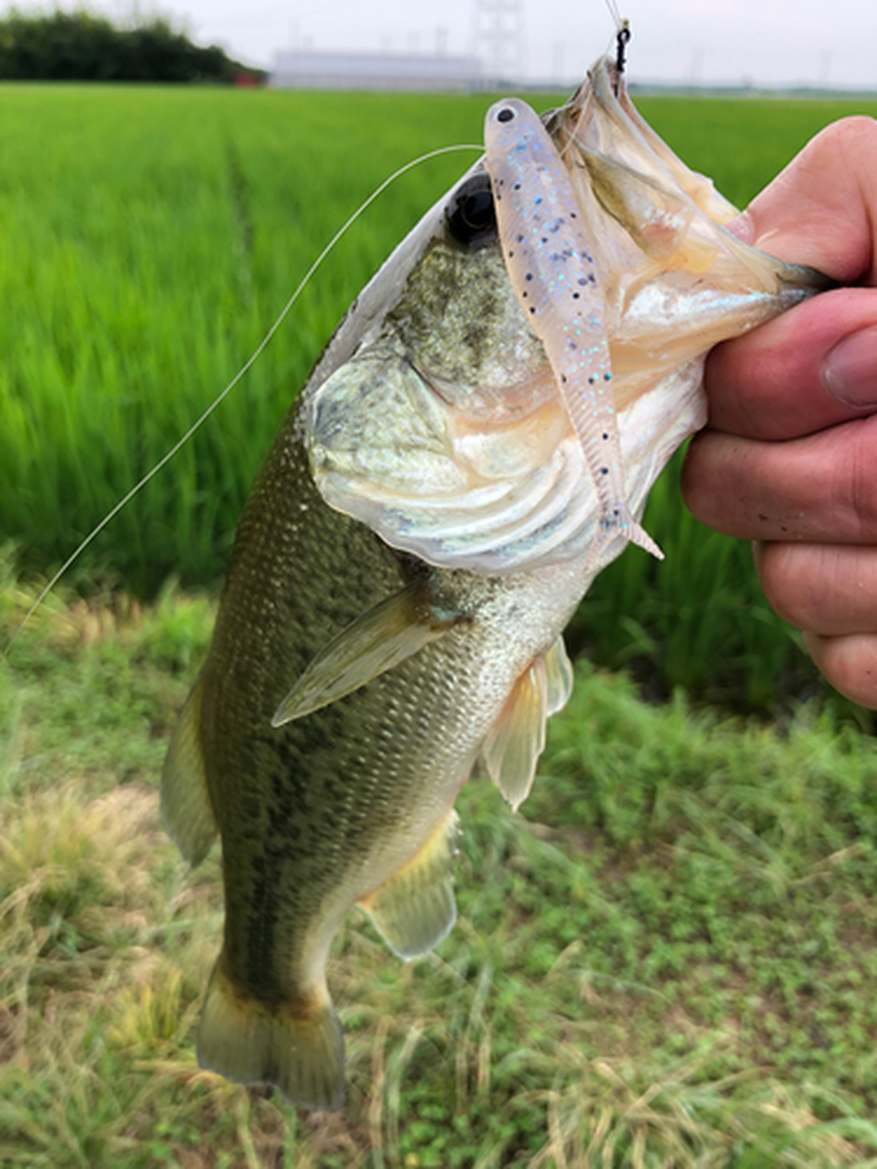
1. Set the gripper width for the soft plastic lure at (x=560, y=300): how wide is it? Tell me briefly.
Approximately 0.015 meters.
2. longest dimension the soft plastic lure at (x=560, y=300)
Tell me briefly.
Probably 0.087 meters.
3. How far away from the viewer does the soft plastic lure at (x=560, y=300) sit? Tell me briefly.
Estimated at 0.227 meters.
